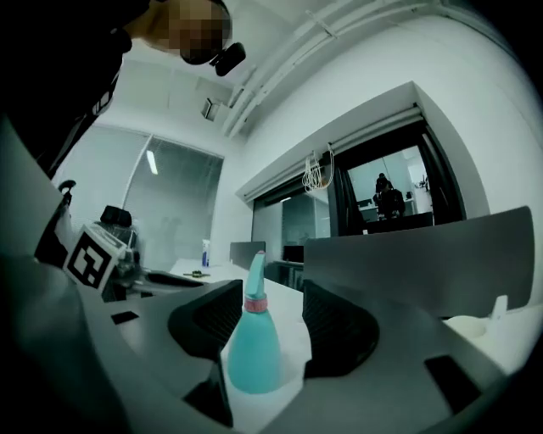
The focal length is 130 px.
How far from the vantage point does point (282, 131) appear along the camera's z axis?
1147mm

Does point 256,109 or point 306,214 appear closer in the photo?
point 306,214

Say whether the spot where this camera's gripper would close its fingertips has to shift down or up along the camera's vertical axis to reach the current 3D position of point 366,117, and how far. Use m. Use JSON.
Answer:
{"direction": "up", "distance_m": 0.705}

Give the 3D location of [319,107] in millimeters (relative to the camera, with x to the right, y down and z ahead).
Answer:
(371, -883, 794)

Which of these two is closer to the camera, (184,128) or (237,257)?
(237,257)

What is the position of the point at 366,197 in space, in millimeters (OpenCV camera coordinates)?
(778, -174, 926)

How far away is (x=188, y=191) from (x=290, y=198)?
55.16 inches

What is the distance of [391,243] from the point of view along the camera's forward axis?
0.281 meters

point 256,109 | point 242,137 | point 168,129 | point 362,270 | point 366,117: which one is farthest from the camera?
point 242,137

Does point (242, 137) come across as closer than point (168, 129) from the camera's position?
No

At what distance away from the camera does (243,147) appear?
208.1cm

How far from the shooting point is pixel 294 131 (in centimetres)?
98.1

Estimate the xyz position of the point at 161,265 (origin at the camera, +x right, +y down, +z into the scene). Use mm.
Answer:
(-1298, 551, 1185)

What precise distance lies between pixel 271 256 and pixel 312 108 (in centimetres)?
189.8

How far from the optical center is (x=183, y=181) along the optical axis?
147.1 centimetres

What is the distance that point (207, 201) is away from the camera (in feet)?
5.399

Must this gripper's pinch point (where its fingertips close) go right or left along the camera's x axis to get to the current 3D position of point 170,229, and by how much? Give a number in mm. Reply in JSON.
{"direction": "left", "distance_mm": 1216}

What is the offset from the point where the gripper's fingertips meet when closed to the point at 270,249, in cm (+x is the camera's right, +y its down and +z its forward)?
(-2.6, 42.6, 185.5)

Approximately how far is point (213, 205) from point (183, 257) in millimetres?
780

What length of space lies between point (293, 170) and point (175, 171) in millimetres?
1512

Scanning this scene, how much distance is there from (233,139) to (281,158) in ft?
4.737

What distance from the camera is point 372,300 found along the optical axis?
28.9 cm

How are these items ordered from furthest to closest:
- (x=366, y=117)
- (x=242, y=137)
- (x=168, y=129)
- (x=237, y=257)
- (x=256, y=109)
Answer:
(x=242, y=137)
(x=256, y=109)
(x=168, y=129)
(x=237, y=257)
(x=366, y=117)

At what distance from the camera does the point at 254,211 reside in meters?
2.033

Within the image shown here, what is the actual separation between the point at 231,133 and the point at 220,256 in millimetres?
1944

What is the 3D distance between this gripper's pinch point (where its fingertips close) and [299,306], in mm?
408

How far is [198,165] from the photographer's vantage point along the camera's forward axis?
161.7cm
